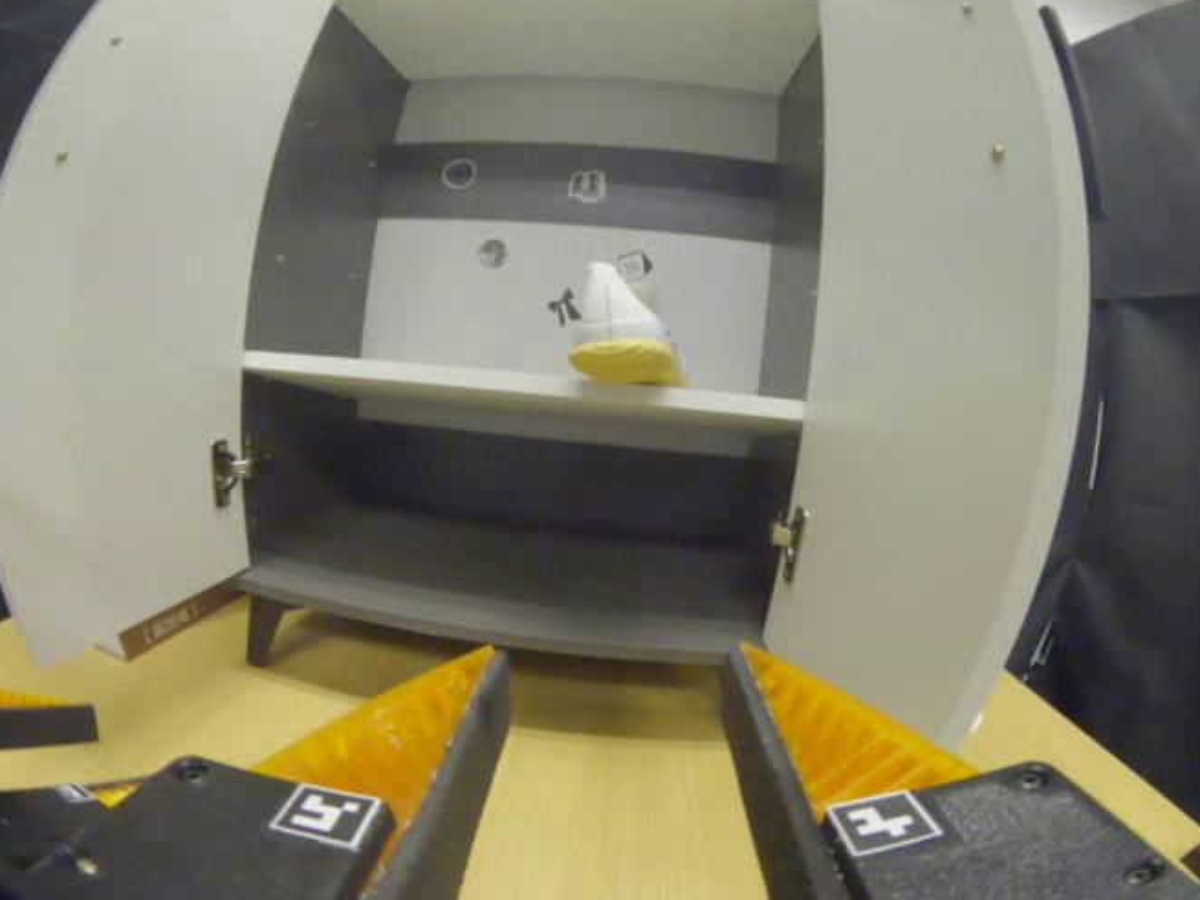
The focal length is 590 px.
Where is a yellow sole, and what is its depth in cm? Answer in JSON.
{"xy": [623, 358], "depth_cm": 36.1}
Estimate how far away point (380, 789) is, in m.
0.079
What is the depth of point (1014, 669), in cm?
94.2
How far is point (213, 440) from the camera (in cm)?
38.1
